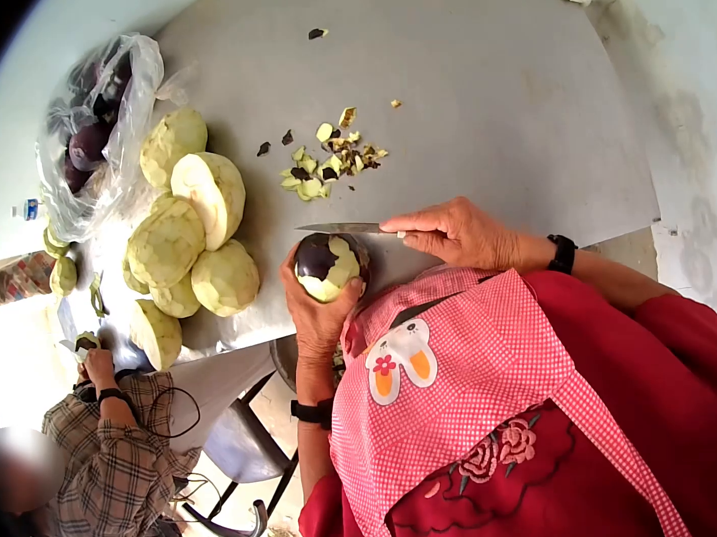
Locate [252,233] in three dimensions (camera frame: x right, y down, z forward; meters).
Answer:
(-0.178, -0.058, 0.498)

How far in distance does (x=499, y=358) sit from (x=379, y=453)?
4.25 inches

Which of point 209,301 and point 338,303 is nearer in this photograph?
point 338,303

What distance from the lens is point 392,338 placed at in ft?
0.867

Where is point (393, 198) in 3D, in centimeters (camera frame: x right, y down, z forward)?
(4.8, -9.9, 42.8)

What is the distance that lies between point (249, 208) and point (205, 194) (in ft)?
0.338

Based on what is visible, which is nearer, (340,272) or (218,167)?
(340,272)

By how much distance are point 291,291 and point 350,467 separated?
217 mm

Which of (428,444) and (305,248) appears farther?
(305,248)

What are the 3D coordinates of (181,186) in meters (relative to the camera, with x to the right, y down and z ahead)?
(-0.280, -0.127, 0.417)

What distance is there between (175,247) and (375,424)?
0.353m

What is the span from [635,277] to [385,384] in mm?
279

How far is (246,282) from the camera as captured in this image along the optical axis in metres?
0.446

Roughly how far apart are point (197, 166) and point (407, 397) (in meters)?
0.397

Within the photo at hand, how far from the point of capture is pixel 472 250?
0.986 ft

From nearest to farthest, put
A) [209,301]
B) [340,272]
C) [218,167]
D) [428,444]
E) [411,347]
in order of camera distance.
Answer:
[428,444], [411,347], [340,272], [218,167], [209,301]

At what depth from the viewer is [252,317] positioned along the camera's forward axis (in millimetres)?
508

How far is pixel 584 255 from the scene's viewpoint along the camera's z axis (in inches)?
10.60

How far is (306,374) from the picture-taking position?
1.161 ft

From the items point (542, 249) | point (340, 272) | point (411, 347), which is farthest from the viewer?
point (340, 272)

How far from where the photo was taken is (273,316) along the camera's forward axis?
49.4 centimetres

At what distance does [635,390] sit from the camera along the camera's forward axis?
114 mm

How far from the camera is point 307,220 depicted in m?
0.461
